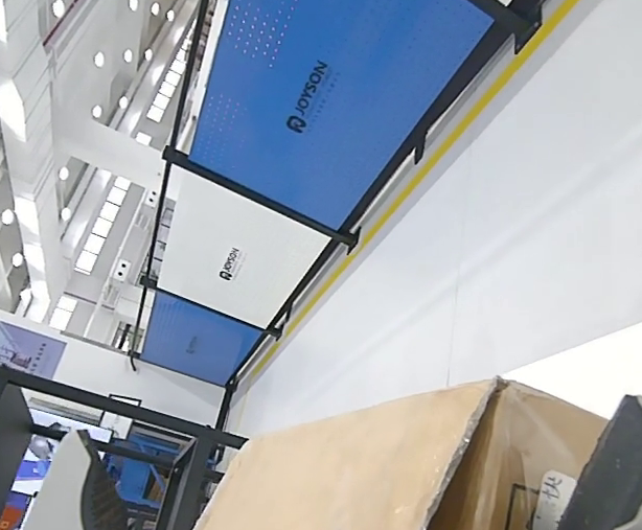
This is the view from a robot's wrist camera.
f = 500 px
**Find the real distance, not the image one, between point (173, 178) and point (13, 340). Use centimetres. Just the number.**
169.8

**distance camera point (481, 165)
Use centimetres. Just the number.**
198.4

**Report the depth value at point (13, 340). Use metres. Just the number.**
3.524

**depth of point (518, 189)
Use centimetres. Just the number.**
167.4

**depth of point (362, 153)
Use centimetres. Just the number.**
265.2

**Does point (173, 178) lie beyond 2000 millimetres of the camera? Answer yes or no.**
Yes.

